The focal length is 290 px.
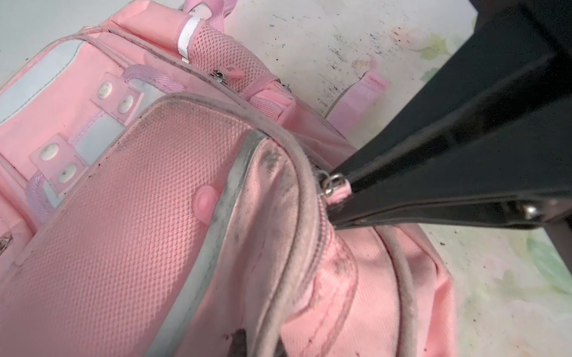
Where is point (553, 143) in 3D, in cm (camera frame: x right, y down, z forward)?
(5.8, -0.8, 7.1)

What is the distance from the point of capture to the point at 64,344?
0.112 metres

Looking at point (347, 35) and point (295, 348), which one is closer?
point (295, 348)

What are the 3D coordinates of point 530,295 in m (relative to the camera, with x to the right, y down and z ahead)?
(0.187, 0.084, 0.249)

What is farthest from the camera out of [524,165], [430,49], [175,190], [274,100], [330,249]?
[430,49]

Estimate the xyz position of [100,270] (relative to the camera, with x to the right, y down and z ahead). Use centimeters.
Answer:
(-8.2, 3.7, 11.9)

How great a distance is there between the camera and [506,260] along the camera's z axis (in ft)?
0.843

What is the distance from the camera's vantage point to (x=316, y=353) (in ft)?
0.319

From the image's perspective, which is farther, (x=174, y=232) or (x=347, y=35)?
(x=347, y=35)

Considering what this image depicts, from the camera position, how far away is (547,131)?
0.236ft

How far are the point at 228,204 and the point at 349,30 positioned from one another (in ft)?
0.997

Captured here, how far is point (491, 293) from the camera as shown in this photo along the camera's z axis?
0.246 meters

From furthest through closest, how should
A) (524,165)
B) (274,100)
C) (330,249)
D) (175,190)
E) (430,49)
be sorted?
(430,49) → (274,100) → (175,190) → (330,249) → (524,165)

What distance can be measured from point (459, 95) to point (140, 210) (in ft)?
0.412

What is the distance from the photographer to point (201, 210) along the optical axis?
0.119m

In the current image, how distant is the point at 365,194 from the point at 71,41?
0.917 ft

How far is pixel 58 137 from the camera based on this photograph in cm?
21.0

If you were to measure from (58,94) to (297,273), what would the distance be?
24.9 centimetres

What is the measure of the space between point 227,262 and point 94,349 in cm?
6.6

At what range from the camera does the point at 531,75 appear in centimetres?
7.7

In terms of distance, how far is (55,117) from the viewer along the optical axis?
214 mm

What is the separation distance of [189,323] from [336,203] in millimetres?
67

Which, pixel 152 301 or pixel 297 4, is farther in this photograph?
pixel 297 4
